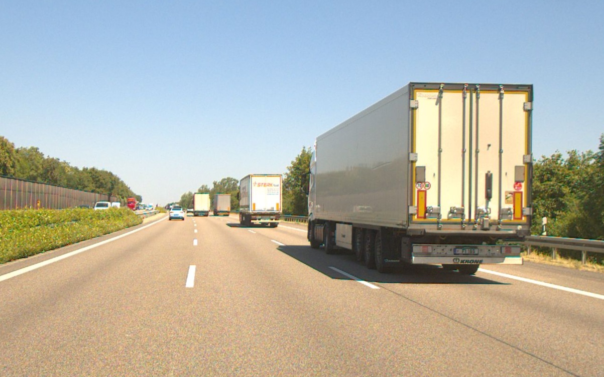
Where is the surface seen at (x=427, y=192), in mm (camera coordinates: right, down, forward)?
(2410, 71, 15896)

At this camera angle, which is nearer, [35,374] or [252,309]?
[35,374]

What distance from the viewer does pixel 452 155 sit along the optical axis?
16.0m

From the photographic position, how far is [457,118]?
16039 mm

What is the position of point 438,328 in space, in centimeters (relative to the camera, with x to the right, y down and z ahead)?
(176, 174, 1068)

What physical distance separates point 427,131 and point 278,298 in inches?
175

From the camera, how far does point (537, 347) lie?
932 centimetres

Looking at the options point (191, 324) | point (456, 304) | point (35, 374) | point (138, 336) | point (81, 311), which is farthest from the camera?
point (456, 304)

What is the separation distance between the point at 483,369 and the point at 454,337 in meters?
1.92

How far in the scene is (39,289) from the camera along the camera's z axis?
48.6ft

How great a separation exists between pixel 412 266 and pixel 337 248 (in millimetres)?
8155

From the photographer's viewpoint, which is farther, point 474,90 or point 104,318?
point 474,90

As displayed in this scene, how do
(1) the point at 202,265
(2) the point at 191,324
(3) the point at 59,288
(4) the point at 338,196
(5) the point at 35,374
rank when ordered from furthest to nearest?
(4) the point at 338,196
(1) the point at 202,265
(3) the point at 59,288
(2) the point at 191,324
(5) the point at 35,374

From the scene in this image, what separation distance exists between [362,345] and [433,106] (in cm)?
767

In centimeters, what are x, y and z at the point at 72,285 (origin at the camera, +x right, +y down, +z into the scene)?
(-459, 184, 1593)

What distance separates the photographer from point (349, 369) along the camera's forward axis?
7.81 metres

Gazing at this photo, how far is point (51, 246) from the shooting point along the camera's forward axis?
2810 cm

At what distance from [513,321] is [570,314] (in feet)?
4.36

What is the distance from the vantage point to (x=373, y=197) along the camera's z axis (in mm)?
20555

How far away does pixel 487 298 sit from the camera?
14444 millimetres

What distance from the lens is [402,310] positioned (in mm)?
12661

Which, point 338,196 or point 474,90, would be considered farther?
point 338,196

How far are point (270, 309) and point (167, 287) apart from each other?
387 cm
